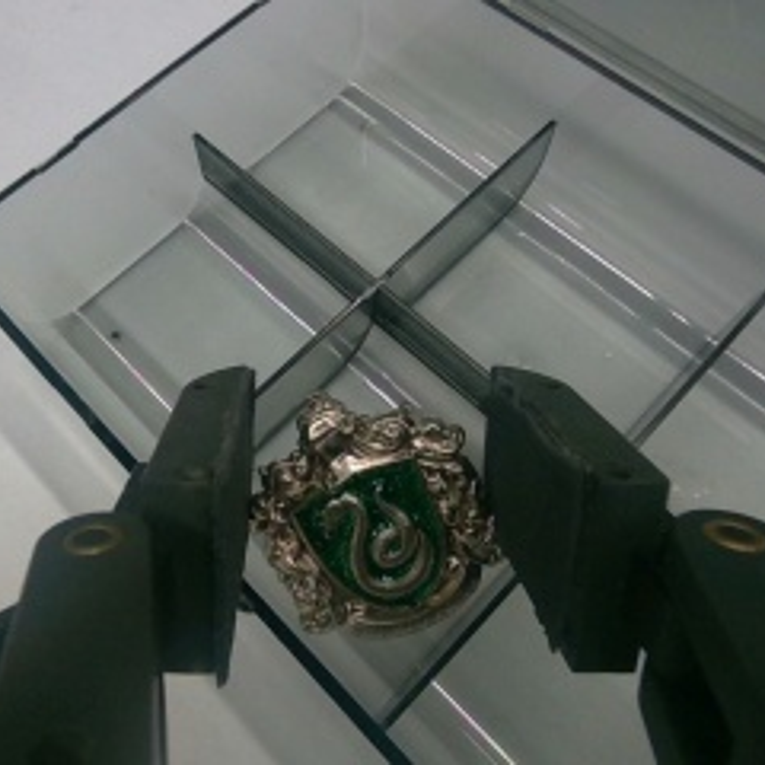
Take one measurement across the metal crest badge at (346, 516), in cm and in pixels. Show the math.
True span ~ 3.0 cm
Edge pixels: (267, 541), (478, 477)
Apparent span = sqrt((478 - 267)**2 + (541 - 477)**2) = 220 px
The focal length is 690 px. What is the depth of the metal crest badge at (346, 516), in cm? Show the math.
Depth = focal length * true span / apparent span = 690 * 3.0 / 220 = 9.4 cm
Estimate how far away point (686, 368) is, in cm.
15.7
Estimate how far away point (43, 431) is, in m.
0.166
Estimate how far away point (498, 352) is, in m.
0.162
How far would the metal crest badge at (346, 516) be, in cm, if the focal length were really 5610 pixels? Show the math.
Depth = focal length * true span / apparent span = 5610 * 3.0 / 220 = 76.5 cm
